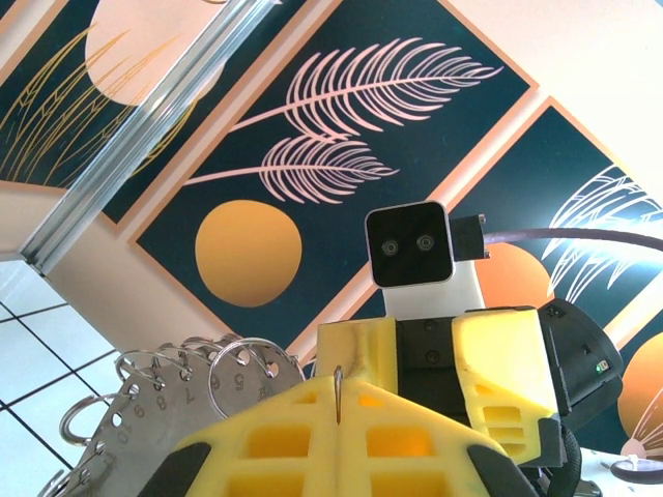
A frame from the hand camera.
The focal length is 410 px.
1. Is the camera closer to the spot at (x=641, y=470) than to the spot at (x=364, y=188)?
yep
2. Is the camera closer to the spot at (x=625, y=396) than to the spot at (x=549, y=451)?
nope
3. What distance separates the spot at (x=328, y=207) from the camera?
about 66.4 centimeters
4. Camera-to-spot at (x=15, y=250) range?
about 64.2 centimeters
5. distance camera the spot at (x=612, y=291)
about 64.6 centimeters
6. How much distance lies between the spot at (x=612, y=291) and the spot at (x=328, y=207), point to point?
about 47.2 centimeters
